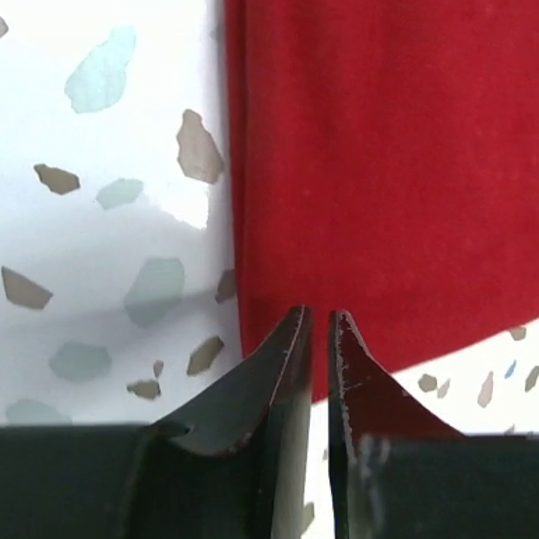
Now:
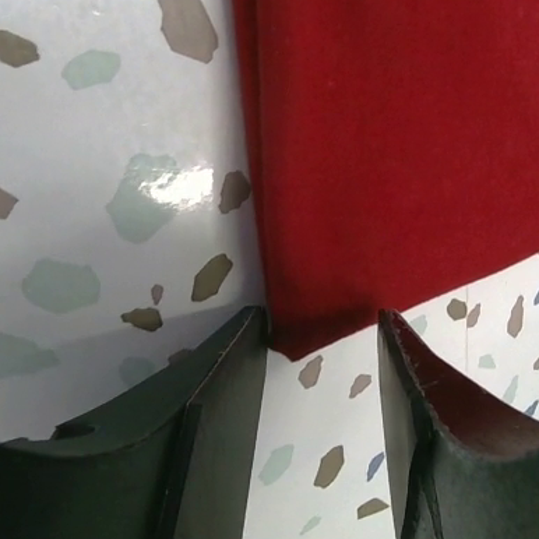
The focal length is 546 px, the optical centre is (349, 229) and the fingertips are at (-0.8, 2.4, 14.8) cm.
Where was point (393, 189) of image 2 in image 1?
[358, 280]
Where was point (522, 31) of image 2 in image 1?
[481, 146]
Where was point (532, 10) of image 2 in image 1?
[491, 128]
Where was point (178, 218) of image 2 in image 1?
[179, 307]
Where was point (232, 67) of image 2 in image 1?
[233, 187]
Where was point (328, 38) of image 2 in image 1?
[306, 157]
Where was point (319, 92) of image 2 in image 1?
[295, 201]
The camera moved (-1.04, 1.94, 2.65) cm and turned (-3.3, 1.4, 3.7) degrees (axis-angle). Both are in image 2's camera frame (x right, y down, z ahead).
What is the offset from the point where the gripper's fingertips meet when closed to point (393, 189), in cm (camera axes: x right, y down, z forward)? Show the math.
Same point in image 1: (358, 280)
Lens distortion: small
Corrected for the turn = (358, 280) rotated by (3.3, -1.4, -3.7) degrees = (347, 248)
Shift in y = 248 - 189 = 59 px
Pixels from centre = 248 - 229 = 19 px
Depth = (focal length × move down - pixels from centre × move ahead) / shift = (546 × 1.94 - 19 × 2.65) / 59 = (1059.24 - 50.35) / 59 = 1008.89 / 59 = 17.1 cm
Right of the camera = (x - centre x) × depth / focal length = (393 - 349) × 17.1 / 546 = 1.4 cm
Down from the camera = (y - centre y) × depth / focal length = (189 - 229) × 17.1 / 546 = -1.3 cm
From the fingertips = (right, down, depth) - fingertips = (1.4, -1.3, 17.1) - (-0.8, 2.4, 14.8) = (2.2, -3.7, 2.3) cm
Between the fingers? no
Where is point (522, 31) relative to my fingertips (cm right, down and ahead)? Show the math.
Same point in image 1: (481, 146)
Lens distortion: small
Corrected for the turn = (481, 146) rotated by (3.3, -1.4, -3.7) degrees = (462, 106)
Shift in y = 106 - 31 = 75 px
Pixels from centre = 106 - 229 = -123 px
Depth = (focal length × move down - pixels from centre × move ahead) / shift = (546 × 1.94 - (-123) × 2.65) / 75 = (1059.24 - (-325.95)) / 75 = 1385.19 / 75 = 18.5 cm
Right of the camera = (x - centre x) × depth / focal length = (522 - 349) × 18.5 / 546 = 5.9 cm
Down from the camera = (y - centre y) × depth / focal length = (31 - 229) × 18.5 / 546 = -6.7 cm
From the fingertips = (right, down, depth) - fingertips = (5.9, -6.7, 18.5) - (-0.8, 2.4, 14.8) = (6.7, -9.1, 3.7) cm
Between the fingers? no
